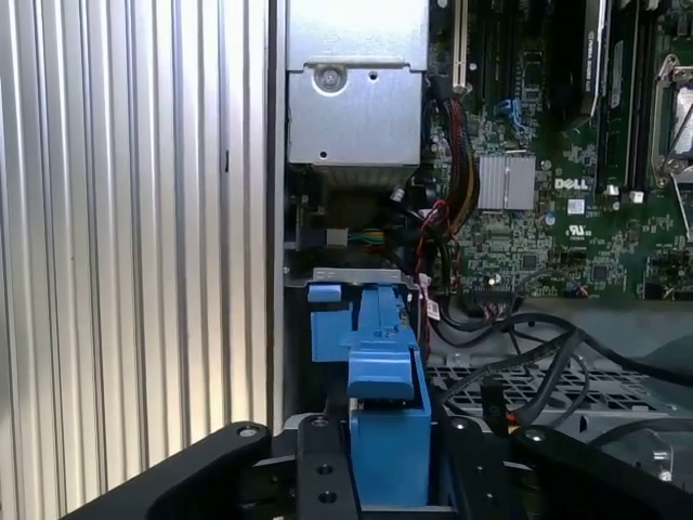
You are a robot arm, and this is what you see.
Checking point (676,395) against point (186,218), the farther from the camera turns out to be point (186,218).
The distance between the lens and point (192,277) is 37.6 cm.
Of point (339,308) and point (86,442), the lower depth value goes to point (339,308).
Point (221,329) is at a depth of 37.9 cm.
